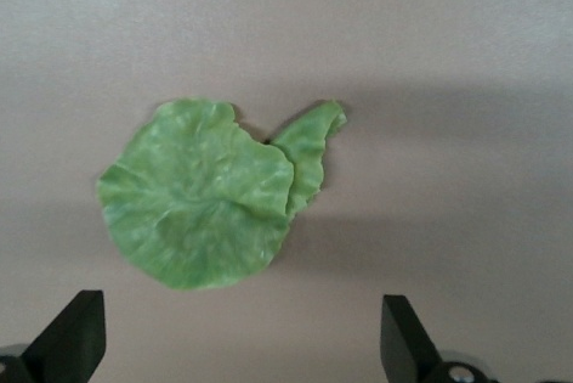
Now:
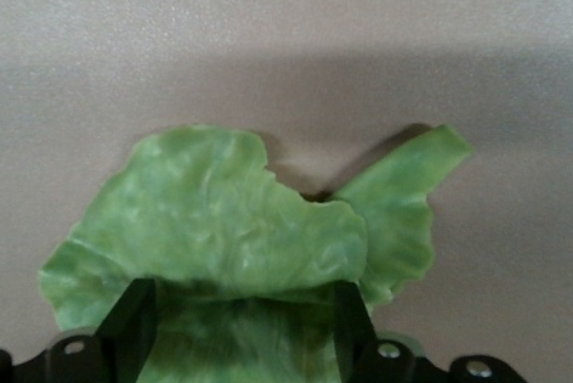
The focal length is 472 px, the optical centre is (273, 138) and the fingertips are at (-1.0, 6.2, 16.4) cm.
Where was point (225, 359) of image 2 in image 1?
[205, 238]
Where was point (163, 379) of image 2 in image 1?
[166, 249]
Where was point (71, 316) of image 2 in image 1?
[114, 210]
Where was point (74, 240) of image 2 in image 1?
[118, 164]
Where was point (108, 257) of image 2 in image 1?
[138, 175]
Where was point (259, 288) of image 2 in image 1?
[227, 194]
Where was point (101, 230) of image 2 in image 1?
[135, 157]
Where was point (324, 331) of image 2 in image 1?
[265, 222]
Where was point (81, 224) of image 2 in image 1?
[123, 154]
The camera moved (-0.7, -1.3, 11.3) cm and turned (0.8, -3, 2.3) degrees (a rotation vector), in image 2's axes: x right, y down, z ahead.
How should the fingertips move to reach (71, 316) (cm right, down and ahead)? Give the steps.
Same point in image 1: (114, 210)
Lens distortion: small
Corrected for the turn = (114, 210) rotated by (-0.8, 3, -2.3) degrees = (144, 221)
Parallax in y = 221 - 316 = -95 px
Pixels from centre = 221 - 138 = 83 px
Depth = (focal length * move down - pixels from centre * move ahead) / parallax = (472 * (-1.3) - 83 * 11.3) / (-95) = (-613.6 - 937.9) / (-95) = -1551.5 / (-95) = 16.3 cm
Right of the camera = (x - centre x) * depth / focal length = (71 - 273) * 16.3 / 472 = -7.0 cm
Down from the camera = (y - centre y) * depth / focal length = (316 - 138) * 16.3 / 472 = 6.1 cm
Offset = (right, down, depth) - fingertips = (-7.0, 6.1, 16.3) - (-1.0, 6.2, 16.4) = (-6.0, -0.1, -0.1) cm
Between the fingers? no
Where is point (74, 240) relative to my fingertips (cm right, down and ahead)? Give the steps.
Same point in image 1: (118, 164)
Lens distortion: small
Corrected for the turn = (118, 164) rotated by (-0.8, 3, -2.3) degrees = (146, 176)
Parallax in x = 146 - 74 = 72 px
Pixels from centre = 146 - 273 = -127 px
Depth = (focal length * move right - pixels from centre * move ahead) / parallax = (472 * (-0.7) - (-127) * 11.3) / 72 = (-330.4 - (-1435.1)) / 72 = 1104.7 / 72 = 15.3 cm
Right of the camera = (x - centre x) * depth / focal length = (74 - 273) * 15.3 / 472 = -6.5 cm
Down from the camera = (y - centre y) * depth / focal length = (240 - 138) * 15.3 / 472 = 3.3 cm
Offset = (right, down, depth) - fingertips = (-6.5, 3.3, 15.3) - (-1.0, 6.2, 16.4) = (-5.5, -2.9, -1.1) cm
Between the fingers? no
